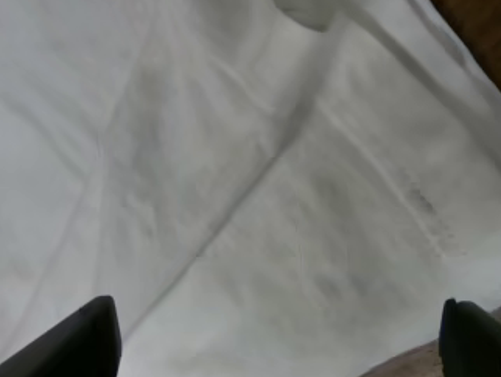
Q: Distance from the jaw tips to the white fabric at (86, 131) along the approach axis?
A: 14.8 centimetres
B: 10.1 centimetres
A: B
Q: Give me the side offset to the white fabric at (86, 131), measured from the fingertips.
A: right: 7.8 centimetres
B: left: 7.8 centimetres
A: B
